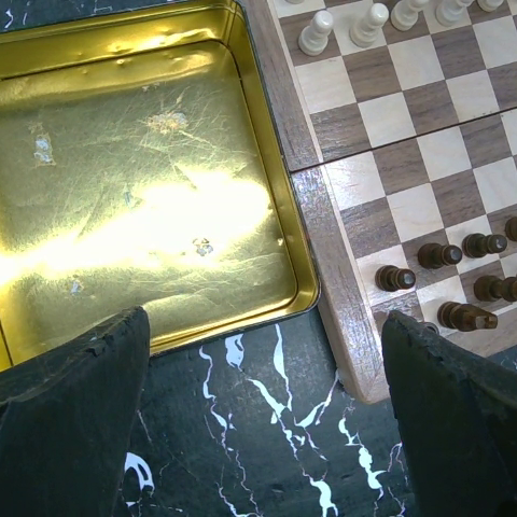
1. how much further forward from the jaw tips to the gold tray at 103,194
The gold tray at 103,194: 11.9 centimeters.
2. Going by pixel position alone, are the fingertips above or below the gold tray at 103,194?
The fingertips appear below the gold tray at 103,194 in the picture.
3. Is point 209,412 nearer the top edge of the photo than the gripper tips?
No.
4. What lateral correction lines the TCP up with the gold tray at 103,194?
For the gold tray at 103,194: 9.4 centimeters left.
